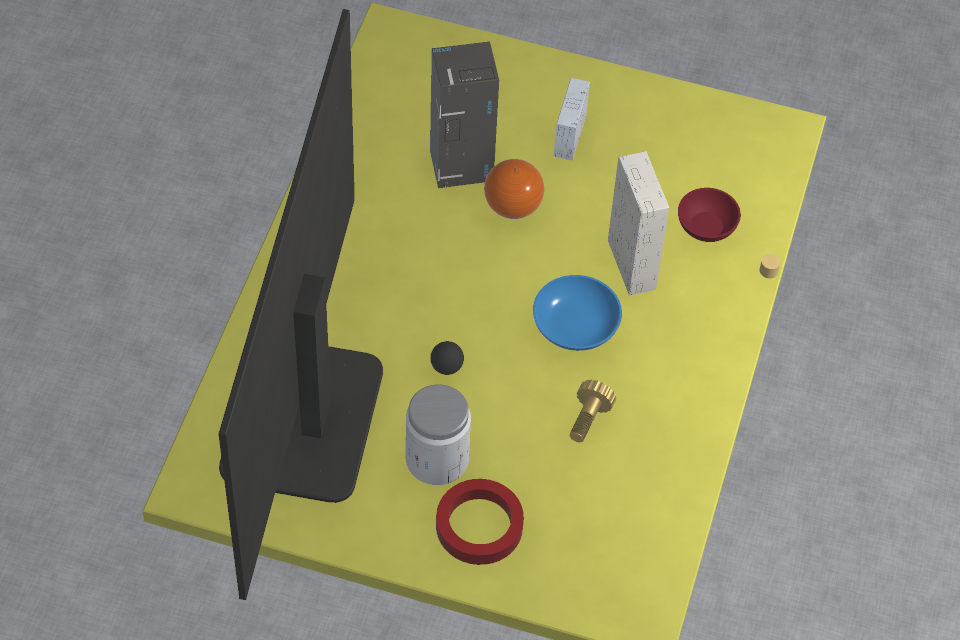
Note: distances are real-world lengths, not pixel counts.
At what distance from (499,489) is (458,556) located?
0.10 meters

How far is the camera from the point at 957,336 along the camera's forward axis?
3.83m

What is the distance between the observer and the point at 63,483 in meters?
3.62

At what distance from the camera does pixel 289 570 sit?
3.54m

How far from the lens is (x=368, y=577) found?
2.72m

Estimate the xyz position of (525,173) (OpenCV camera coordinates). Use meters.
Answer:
(0.060, -0.193, 2.976)

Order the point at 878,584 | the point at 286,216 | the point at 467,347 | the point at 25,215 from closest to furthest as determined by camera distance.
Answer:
the point at 286,216
the point at 467,347
the point at 878,584
the point at 25,215

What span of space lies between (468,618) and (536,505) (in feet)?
2.52

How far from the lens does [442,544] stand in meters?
2.74

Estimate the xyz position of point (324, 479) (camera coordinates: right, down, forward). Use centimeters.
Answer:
(-19.1, 19.6, 277.7)

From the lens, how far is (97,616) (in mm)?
3486

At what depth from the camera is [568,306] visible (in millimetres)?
2941

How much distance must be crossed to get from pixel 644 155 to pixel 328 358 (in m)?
0.48

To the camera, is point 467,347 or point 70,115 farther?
point 70,115

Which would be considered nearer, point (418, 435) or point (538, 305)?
point (418, 435)

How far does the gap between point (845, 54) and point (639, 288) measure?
138.8 centimetres

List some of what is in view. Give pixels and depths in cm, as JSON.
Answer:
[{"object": "box", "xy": [463, 113], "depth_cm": 292.6}, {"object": "bowl", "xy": [709, 214], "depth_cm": 303.2}]

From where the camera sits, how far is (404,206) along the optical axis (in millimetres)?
3030
